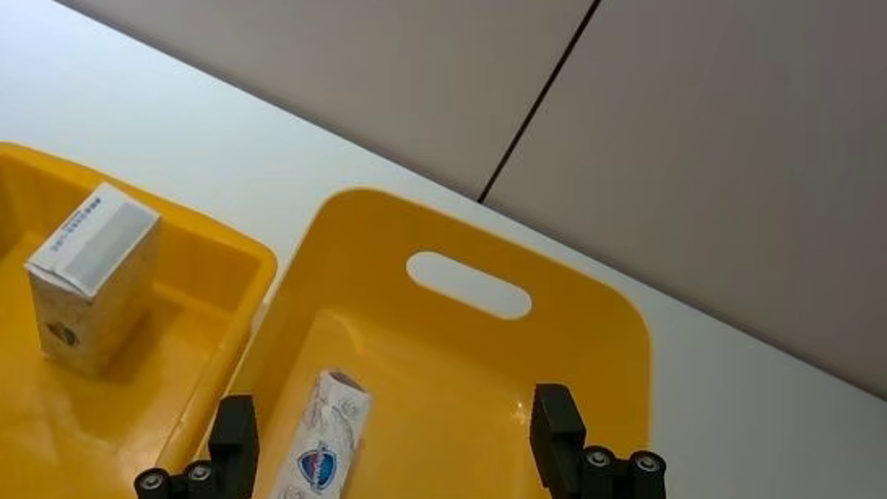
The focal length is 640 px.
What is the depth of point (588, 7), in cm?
36.7
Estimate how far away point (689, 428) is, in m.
0.473
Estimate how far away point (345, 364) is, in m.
0.418
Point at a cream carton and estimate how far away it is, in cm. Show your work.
Pixel: (93, 275)
Edge pixels: (35, 251), (131, 292)
Size in pixels = sqrt((131 - 35)^2 + (292 - 251)^2) = 104 px
Actual size: about 5.1 cm
Depth = focal length * actual size / size in pixels = 640 * 5.1 / 104 = 31.4 cm
